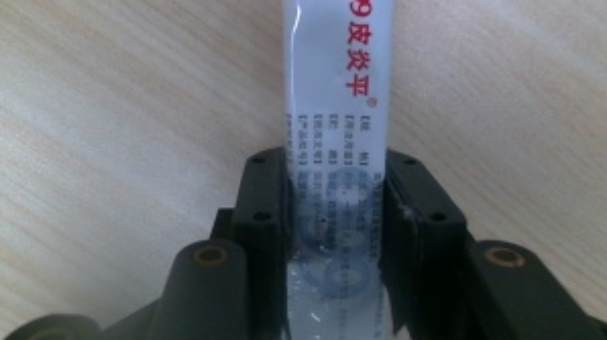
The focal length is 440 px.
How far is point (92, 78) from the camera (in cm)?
9.9
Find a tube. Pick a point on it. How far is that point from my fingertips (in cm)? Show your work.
Where the fingertips would meet: at (325, 184), depth: about 11.2 cm
Tube: at (339, 98), depth: about 7.6 cm
Forward = object depth - fingertip depth = 7.6 - 11.2 = -3.6 cm
Right of the fingertips: about -0.1 cm
Down from the fingertips: about -1.7 cm
Total distance = sqrt(forward^2 + right^2 + down^2) = sqrt((-3.6)^2 + (-0.1)^2 + (-1.7)^2) = 4.0 cm
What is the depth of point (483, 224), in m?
0.109
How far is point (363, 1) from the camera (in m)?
0.071
